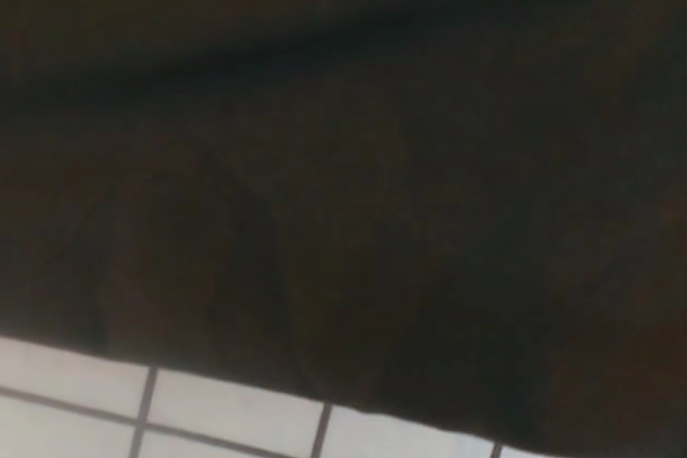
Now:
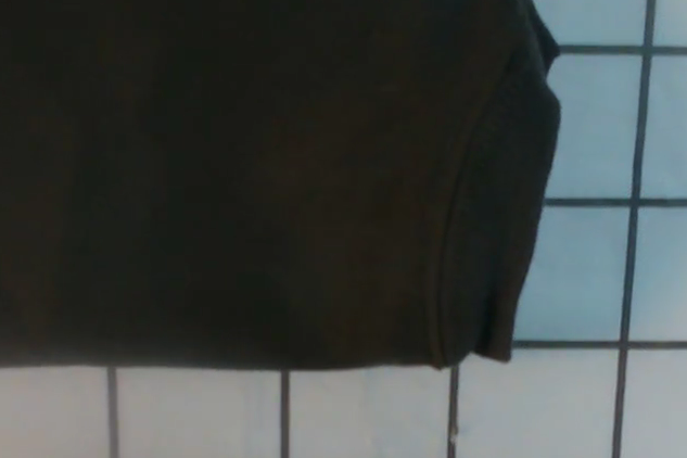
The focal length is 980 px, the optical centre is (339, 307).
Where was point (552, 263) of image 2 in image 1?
out of view
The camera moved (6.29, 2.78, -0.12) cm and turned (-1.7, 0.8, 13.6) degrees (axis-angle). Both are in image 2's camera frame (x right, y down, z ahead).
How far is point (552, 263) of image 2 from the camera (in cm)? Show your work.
Same point in image 1: out of view, so can't triangulate
Depth: about 28.0 cm
